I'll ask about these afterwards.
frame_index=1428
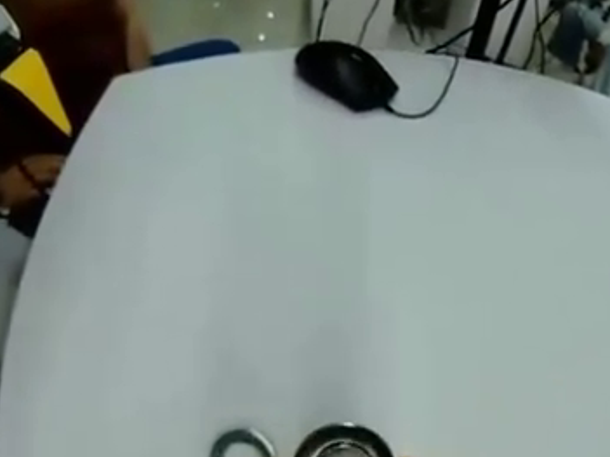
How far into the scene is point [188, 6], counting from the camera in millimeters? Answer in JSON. {"result_mm": 2568}
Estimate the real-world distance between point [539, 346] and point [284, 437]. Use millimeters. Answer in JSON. {"result_mm": 163}
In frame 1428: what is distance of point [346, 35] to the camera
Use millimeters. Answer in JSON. {"result_mm": 1777}
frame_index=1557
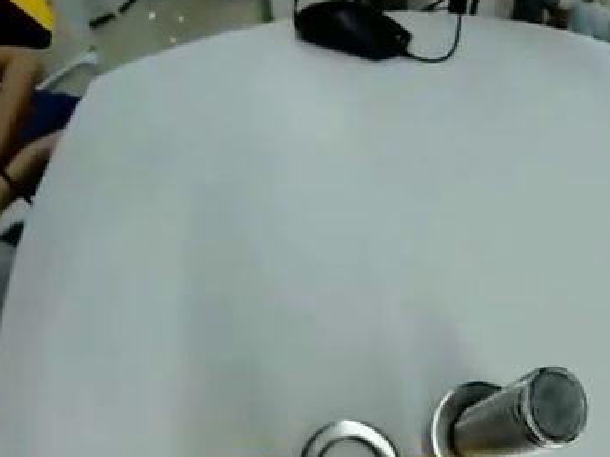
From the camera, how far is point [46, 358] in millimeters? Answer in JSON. {"result_mm": 146}
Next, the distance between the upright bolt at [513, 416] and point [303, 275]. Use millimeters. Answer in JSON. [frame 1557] {"result_mm": 107}
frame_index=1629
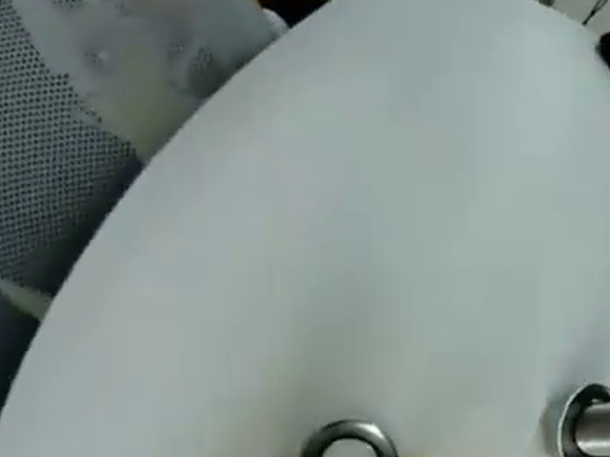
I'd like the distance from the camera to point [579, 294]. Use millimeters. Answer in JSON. {"result_mm": 131}
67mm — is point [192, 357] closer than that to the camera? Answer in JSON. {"result": false}
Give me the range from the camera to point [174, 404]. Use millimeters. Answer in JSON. {"result_mm": 125}
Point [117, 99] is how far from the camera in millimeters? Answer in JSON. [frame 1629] {"result_mm": 212}
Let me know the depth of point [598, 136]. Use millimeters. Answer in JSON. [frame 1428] {"result_mm": 313}
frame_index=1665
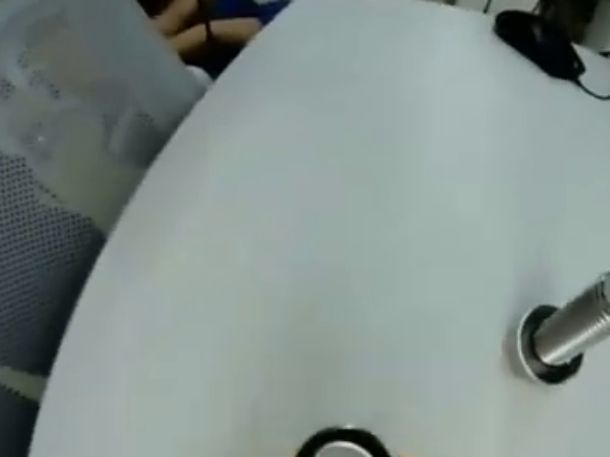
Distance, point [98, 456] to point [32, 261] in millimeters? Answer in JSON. {"result_mm": 160}
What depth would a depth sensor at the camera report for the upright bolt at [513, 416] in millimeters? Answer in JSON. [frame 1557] {"result_mm": 63}
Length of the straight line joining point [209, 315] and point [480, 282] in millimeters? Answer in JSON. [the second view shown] {"result_mm": 119}
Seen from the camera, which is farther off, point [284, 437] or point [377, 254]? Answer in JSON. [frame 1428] {"result": "point [377, 254]"}
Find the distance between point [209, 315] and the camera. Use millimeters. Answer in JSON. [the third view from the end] {"result_mm": 151}
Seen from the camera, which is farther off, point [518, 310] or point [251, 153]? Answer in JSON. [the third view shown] {"result": "point [251, 153]"}
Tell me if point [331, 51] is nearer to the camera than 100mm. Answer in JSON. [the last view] {"result": false}
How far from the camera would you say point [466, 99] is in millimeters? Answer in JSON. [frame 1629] {"result_mm": 194}
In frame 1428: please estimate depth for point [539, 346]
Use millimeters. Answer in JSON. {"result_mm": 186}
